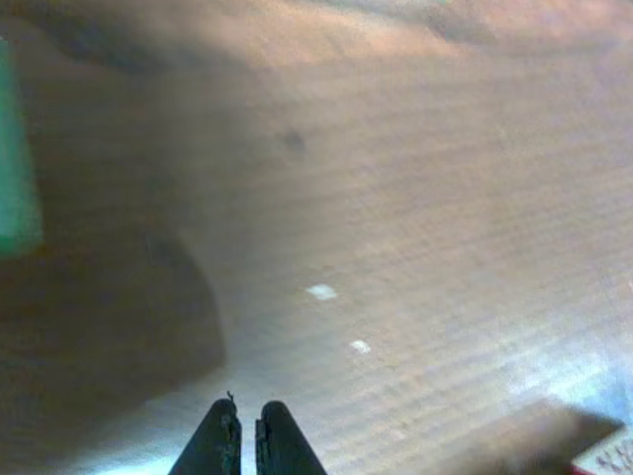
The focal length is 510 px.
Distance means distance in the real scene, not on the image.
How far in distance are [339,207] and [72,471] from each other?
81mm

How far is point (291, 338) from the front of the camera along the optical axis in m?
0.118

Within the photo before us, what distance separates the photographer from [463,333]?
145 millimetres

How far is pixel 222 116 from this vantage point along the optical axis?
0.109 metres

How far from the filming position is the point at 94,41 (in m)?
0.095

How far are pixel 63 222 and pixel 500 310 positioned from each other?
4.70 inches

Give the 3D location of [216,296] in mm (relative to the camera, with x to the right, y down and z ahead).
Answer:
(-22, 13, 109)

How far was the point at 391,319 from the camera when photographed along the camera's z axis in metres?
0.133

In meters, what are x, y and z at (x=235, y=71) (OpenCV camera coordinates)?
(-0.018, -0.036, 0.110)

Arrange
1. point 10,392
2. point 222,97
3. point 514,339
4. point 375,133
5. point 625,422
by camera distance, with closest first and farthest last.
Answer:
point 10,392
point 222,97
point 375,133
point 514,339
point 625,422

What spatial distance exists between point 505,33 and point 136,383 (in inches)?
5.30

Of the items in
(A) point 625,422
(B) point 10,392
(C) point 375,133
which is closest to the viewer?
(B) point 10,392

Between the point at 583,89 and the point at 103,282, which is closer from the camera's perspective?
the point at 103,282

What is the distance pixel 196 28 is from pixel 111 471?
9.3 cm

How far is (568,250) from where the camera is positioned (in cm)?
16.6

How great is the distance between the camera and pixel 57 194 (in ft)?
0.301

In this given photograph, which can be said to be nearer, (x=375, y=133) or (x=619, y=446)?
(x=375, y=133)

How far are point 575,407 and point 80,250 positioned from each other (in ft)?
0.513

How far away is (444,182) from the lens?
140mm

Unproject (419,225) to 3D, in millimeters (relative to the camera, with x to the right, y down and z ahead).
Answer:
(26, -3, 136)

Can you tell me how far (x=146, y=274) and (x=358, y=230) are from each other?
2.08 inches

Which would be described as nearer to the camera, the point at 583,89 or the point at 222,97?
the point at 222,97

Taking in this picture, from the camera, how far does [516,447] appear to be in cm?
15.7
